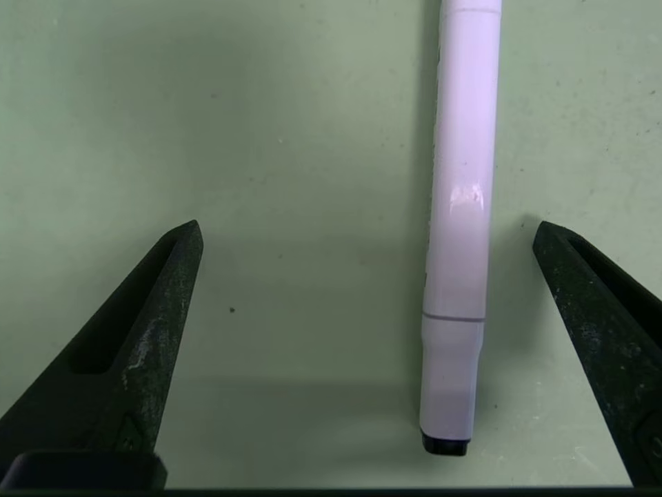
Now determine: the white marker pen at x=460, y=227 or the spot at x=18, y=70, which is farther from the camera?
The spot at x=18, y=70.
Using depth, how far is the white marker pen at x=460, y=227 from the spot at x=456, y=332? Roughly is fine.
3 cm.
camera to the spot at x=280, y=432 distance pls
Roughly is fine.
14 cm.
